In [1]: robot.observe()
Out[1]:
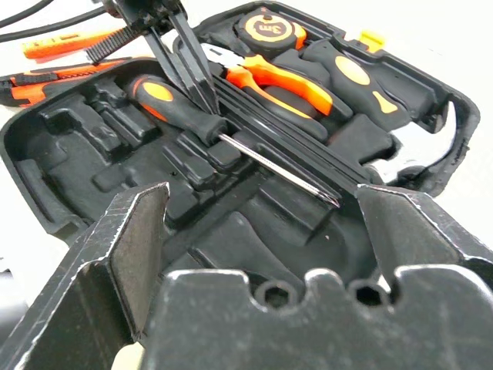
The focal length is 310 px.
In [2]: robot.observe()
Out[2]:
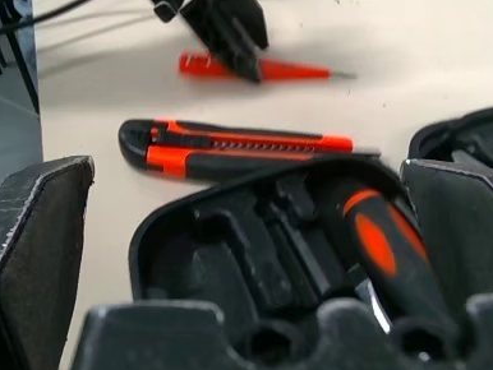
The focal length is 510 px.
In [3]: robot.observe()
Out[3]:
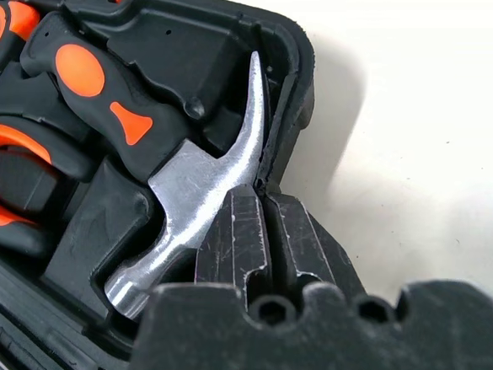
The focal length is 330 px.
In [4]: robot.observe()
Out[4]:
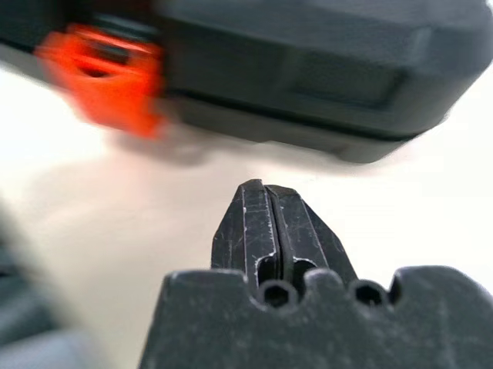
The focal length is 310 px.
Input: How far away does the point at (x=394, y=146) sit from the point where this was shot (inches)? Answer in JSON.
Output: {"estimate_in": 5.0}
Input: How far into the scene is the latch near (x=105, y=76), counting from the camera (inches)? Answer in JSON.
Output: {"estimate_in": 4.1}
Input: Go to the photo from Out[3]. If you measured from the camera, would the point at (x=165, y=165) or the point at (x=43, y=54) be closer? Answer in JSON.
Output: {"estimate": "point at (x=165, y=165)"}
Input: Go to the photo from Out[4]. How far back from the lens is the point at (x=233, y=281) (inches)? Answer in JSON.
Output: {"estimate_in": 2.1}
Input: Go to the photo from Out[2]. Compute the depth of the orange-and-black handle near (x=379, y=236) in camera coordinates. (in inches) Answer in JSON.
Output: {"estimate_in": 9.2}
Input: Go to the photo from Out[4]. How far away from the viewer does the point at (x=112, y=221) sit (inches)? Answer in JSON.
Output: {"estimate_in": 4.7}
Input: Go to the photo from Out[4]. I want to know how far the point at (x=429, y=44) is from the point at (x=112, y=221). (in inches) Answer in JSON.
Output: {"estimate_in": 5.2}
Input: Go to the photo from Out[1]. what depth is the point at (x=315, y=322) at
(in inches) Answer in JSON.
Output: {"estimate_in": 1.7}
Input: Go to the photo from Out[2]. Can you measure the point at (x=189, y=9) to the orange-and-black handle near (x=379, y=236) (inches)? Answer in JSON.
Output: {"estimate_in": 7.1}
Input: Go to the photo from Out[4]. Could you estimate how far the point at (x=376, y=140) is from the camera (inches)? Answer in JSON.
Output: {"estimate_in": 4.9}
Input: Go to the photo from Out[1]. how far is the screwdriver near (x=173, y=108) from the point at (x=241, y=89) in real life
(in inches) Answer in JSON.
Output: {"estimate_in": 2.2}
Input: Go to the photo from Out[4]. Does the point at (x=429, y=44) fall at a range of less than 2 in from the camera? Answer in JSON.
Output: {"estimate": false}
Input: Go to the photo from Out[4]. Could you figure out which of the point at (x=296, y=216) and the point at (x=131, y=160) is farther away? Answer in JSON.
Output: {"estimate": "point at (x=131, y=160)"}
